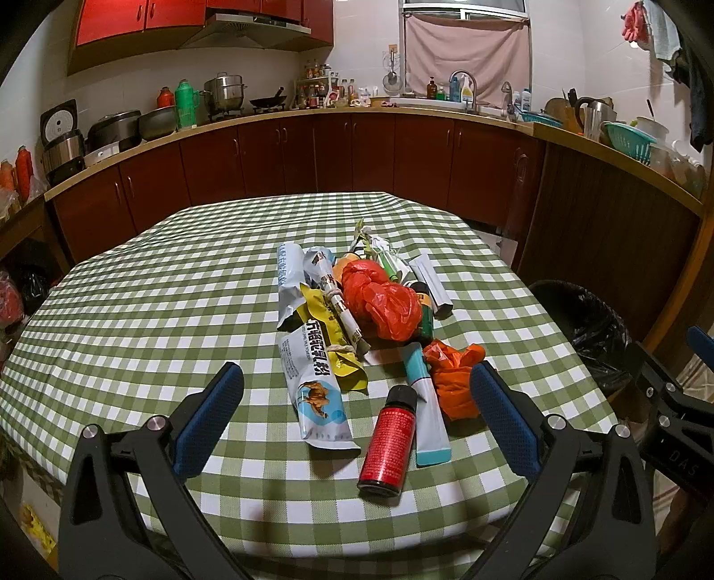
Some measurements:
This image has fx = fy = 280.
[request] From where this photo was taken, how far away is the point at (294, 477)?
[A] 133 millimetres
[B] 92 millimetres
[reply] [A] 133 millimetres
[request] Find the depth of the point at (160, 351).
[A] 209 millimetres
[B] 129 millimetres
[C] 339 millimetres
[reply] [A] 209 millimetres
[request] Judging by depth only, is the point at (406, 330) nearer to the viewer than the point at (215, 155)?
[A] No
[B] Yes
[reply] [B] Yes
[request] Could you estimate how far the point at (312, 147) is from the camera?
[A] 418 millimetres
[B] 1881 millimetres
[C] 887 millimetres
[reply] [B] 1881 millimetres
